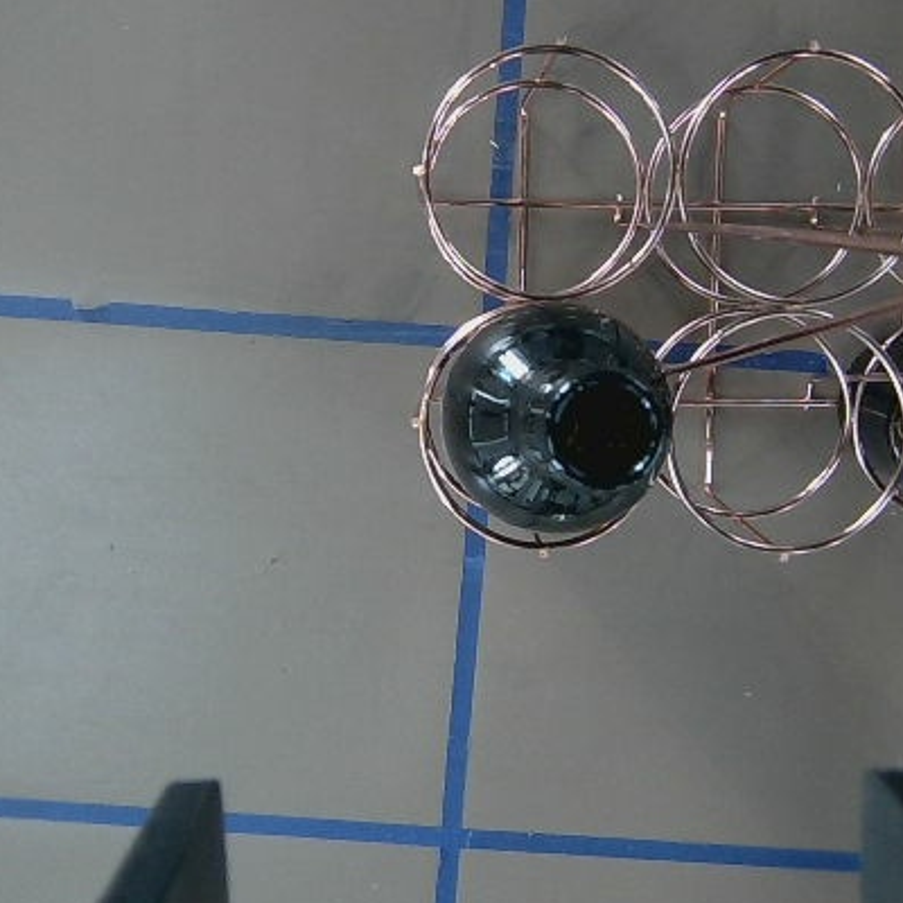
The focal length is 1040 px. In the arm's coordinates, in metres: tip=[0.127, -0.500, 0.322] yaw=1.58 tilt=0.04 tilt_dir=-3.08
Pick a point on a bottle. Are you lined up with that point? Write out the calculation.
Bottle: pixel (556, 398)
Going straight down, the gripper lands at: (489, 499)
Error right in the image: about 0.010 m
Error up in the image: about 0.058 m
Image right, in the arm's axes = (cos(yaw), sin(yaw)) = (cos(1.58), sin(1.58)) = (-0.009, 1.000)
Image up, in the arm's axes = (-sin(yaw), cos(yaw)) = (-1.000, -0.009)
Move = error right * image right + error up * image up = 0.010 * (-0.009, 1.000) + 0.058 * (-1.000, -0.009) = (-0.058, 0.009) m
Target = tip + move = (0.127, -0.500) + (-0.058, 0.009) = (0.069, -0.491) m
Length of the move = sqrt((-0.058)^2 + 0.009^2) = 0.059 m
Lined up (within 0.02 m)? 0.059 >= 0.02, so no
